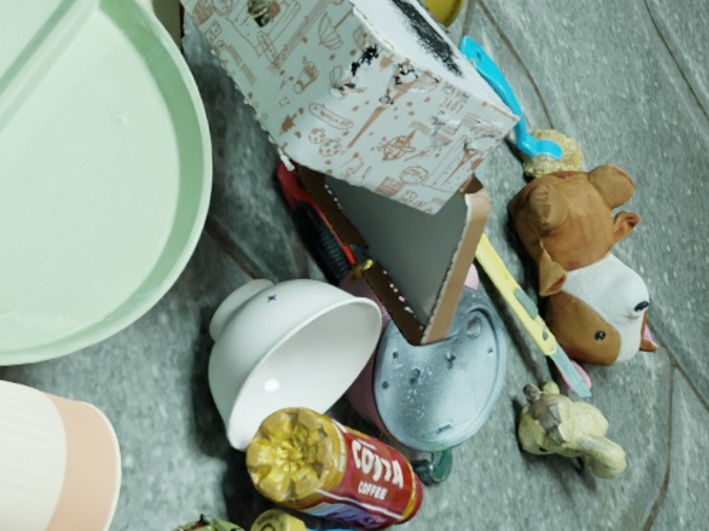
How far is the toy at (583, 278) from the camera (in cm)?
119.6
